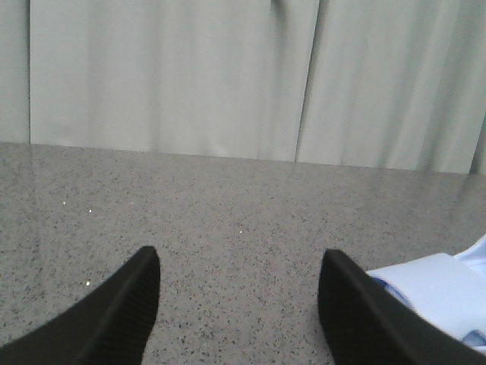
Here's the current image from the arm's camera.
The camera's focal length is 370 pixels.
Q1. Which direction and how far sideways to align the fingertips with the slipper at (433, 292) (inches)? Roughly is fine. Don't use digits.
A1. six inches to the right

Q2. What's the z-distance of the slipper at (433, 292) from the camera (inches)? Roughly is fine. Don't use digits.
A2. eleven inches

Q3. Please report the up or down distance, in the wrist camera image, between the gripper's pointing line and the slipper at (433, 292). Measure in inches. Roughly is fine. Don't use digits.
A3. four inches down

